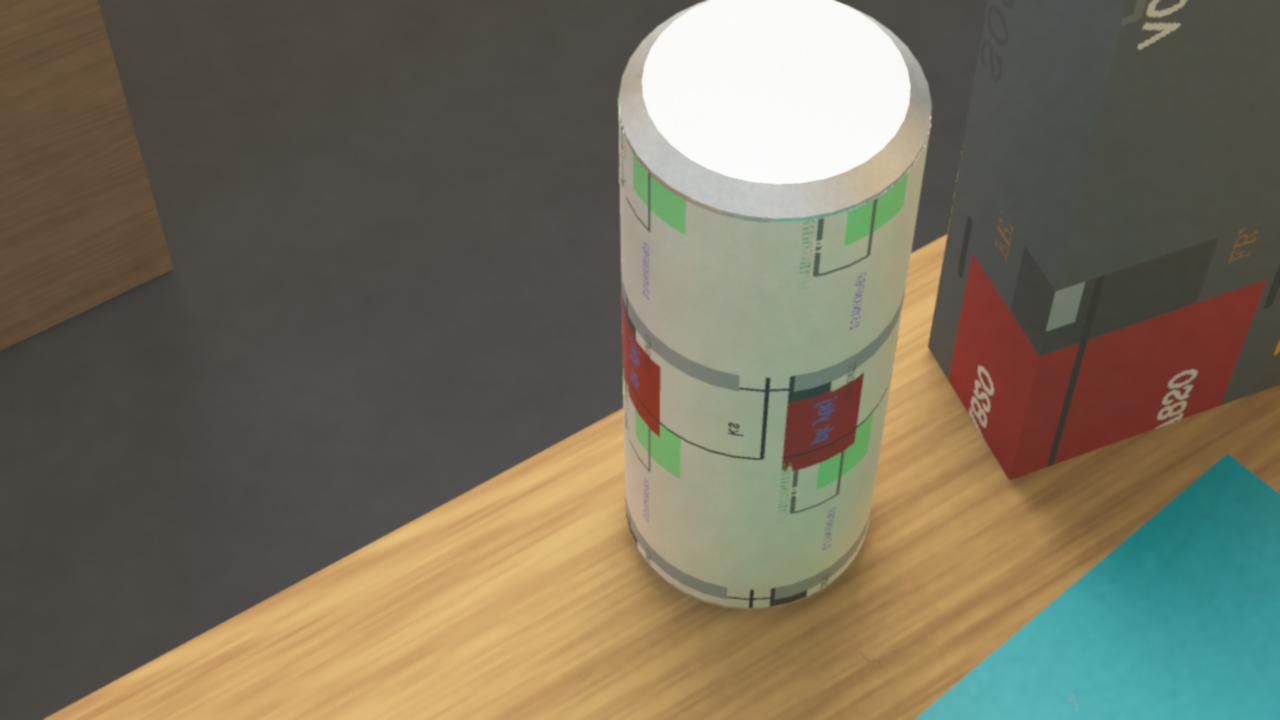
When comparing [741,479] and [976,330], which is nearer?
[741,479]

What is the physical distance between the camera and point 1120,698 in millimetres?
437

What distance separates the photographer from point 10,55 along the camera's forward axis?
1443 mm

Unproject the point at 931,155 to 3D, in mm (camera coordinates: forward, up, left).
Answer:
(1760, 169, -241)

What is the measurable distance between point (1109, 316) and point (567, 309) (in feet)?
4.080

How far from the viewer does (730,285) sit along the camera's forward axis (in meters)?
0.361

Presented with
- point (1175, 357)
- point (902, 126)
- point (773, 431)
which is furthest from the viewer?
point (1175, 357)

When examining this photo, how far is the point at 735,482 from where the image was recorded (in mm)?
408

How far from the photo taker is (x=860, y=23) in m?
0.366

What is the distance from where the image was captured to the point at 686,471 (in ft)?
1.349

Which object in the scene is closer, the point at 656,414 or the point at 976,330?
the point at 656,414

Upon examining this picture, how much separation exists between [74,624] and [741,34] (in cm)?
123.1

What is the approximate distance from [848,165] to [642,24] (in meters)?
1.530

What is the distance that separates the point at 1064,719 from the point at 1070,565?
0.037 meters

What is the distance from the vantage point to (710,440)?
1.308 feet

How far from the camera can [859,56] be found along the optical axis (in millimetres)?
361

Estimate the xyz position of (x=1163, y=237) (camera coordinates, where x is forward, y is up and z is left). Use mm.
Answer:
(415, 24, -102)
